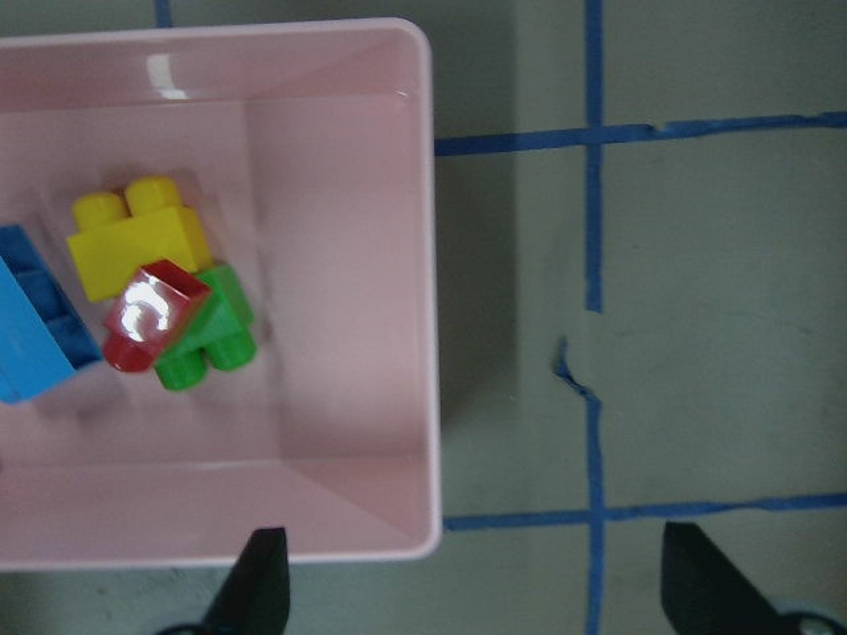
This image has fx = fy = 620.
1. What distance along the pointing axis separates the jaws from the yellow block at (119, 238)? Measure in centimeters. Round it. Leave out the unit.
19
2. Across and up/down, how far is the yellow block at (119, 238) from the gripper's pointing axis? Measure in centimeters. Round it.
left by 18, up by 8
